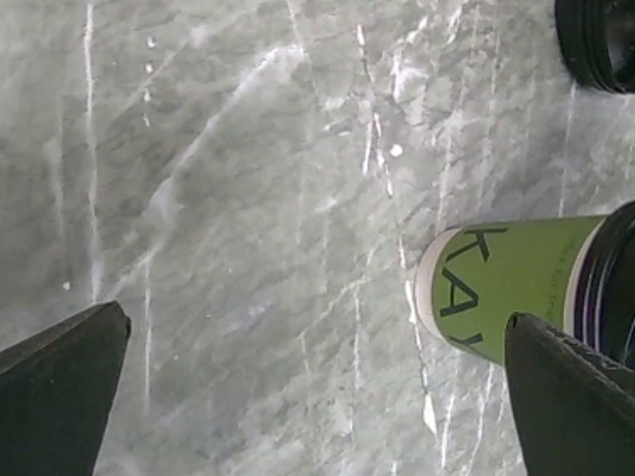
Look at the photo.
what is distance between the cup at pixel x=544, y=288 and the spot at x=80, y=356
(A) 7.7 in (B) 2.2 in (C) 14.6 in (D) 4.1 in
(A)

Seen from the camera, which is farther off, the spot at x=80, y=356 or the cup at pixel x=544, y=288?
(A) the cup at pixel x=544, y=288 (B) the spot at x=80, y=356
(A)

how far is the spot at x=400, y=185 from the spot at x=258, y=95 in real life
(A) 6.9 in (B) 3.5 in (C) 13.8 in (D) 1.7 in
(B)

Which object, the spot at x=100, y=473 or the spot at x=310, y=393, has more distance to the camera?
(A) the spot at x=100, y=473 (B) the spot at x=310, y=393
(B)

